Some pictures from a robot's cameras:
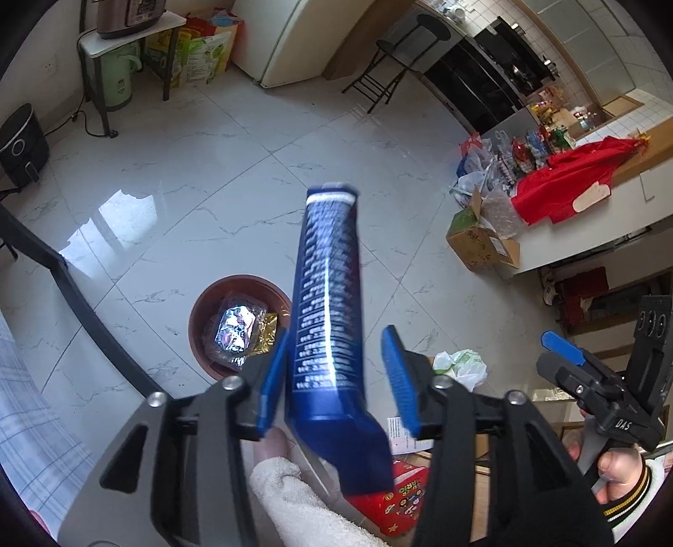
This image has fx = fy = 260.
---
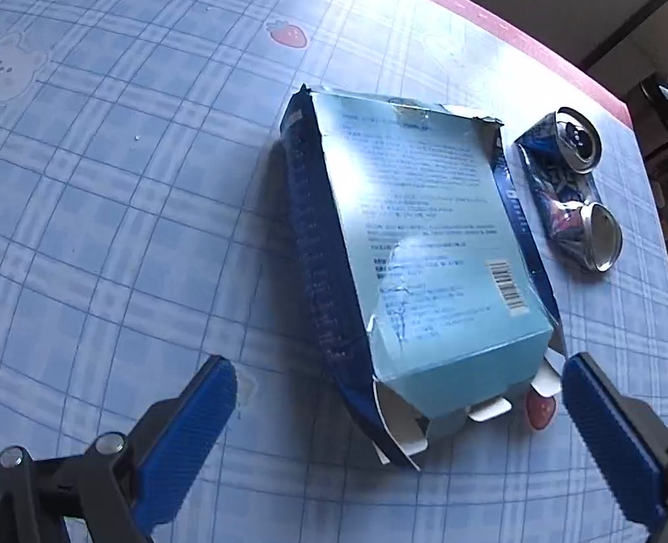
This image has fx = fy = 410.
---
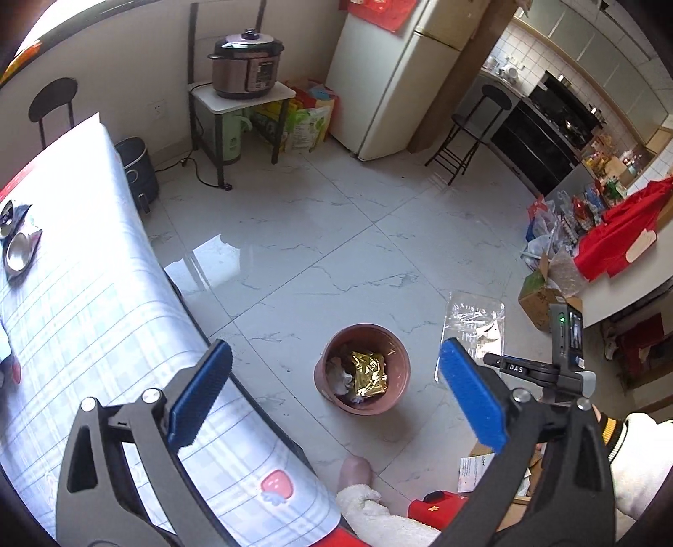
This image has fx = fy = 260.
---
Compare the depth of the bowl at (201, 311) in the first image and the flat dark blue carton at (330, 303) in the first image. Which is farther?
the bowl

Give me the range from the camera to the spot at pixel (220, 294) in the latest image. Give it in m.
about 0.896 meters

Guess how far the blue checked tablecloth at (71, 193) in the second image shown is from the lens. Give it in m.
about 0.156 meters

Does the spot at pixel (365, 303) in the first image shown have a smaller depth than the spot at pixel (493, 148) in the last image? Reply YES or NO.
YES

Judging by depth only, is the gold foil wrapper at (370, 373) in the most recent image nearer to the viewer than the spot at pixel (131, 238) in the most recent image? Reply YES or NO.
NO

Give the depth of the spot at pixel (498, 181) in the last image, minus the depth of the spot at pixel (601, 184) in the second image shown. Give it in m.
1.681 meters

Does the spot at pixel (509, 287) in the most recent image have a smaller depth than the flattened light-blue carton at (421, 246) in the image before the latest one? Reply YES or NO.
NO

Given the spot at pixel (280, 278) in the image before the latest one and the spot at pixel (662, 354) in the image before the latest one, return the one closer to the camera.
the spot at pixel (280, 278) in the image before the latest one

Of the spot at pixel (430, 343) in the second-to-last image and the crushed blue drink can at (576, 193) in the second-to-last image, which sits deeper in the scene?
the crushed blue drink can at (576, 193) in the second-to-last image

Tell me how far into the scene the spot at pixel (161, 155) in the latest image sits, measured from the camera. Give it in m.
about 1.035 meters

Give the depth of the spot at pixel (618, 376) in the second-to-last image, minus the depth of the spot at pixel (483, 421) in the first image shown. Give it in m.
0.161 meters

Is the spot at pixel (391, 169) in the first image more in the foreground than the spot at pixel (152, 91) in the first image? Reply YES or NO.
NO

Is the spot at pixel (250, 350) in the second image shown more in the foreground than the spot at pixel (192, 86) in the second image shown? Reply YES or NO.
YES

